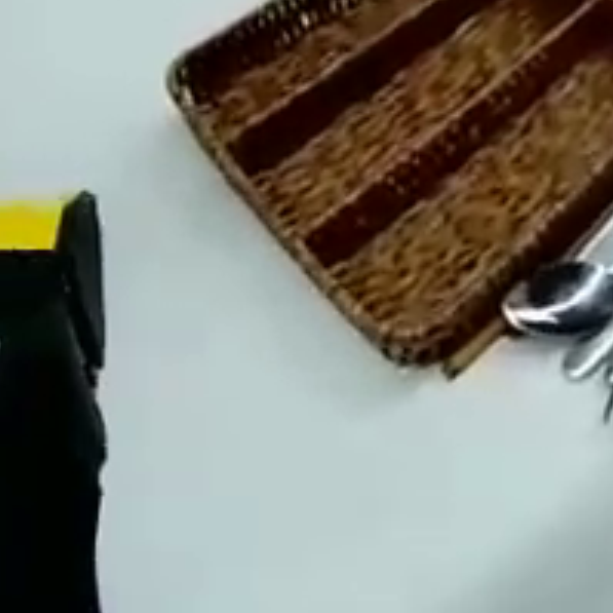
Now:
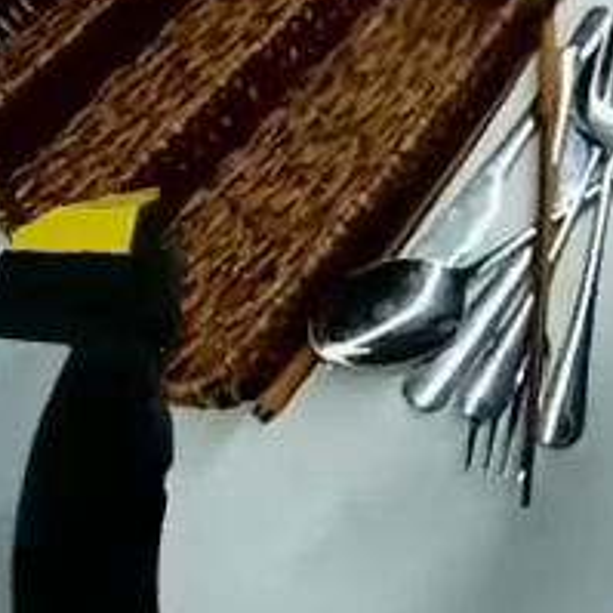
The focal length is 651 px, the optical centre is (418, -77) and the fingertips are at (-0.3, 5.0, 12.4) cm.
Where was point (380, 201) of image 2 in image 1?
[563, 219]
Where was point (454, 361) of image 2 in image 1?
[606, 343]
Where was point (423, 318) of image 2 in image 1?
[588, 305]
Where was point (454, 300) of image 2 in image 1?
[611, 295]
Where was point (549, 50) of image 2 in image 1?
out of view
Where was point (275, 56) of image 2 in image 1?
[492, 105]
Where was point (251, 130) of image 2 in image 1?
[465, 160]
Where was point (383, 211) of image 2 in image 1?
[565, 226]
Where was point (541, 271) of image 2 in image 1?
out of view
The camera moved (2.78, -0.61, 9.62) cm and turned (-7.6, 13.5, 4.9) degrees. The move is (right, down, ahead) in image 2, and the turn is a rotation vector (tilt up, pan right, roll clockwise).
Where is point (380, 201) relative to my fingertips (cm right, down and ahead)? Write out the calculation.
Same point in image 1: (563, 219)
Lens distortion: too large to triangulate
Estimated depth ≈ 23.2 cm
Right of the camera ≈ -1.5 cm
Down from the camera ≈ 10.6 cm
From the fingertips = (right, down, depth) - fingertips = (-1.5, 10.6, 23.2) - (-0.3, 5.0, 12.4) = (-1.2, 5.6, 10.8) cm
Between the fingers? no
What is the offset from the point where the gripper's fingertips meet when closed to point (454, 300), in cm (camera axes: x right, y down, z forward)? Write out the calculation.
Same point in image 1: (611, 295)
Lens distortion: too large to triangulate
Estimated depth ≈ 22.6 cm
Right of the camera ≈ 1.4 cm
Down from the camera ≈ 14.9 cm
From the fingertips = (right, down, depth) - fingertips = (1.4, 14.9, 22.6) - (-0.3, 5.0, 12.4) = (1.7, 9.9, 10.2) cm
Between the fingers? no
